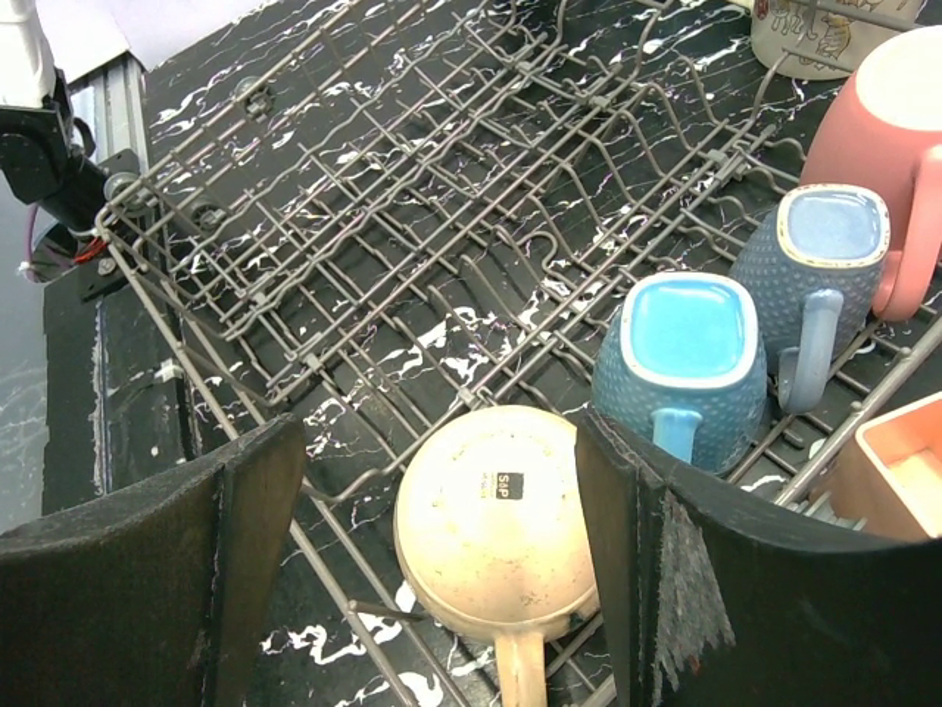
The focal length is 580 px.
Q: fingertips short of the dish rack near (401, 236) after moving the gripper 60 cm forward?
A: no
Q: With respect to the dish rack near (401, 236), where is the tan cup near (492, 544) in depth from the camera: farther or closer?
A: closer
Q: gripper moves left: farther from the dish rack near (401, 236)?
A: no
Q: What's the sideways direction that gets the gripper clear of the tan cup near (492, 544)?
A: left
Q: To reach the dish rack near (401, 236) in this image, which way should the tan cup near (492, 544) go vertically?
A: up
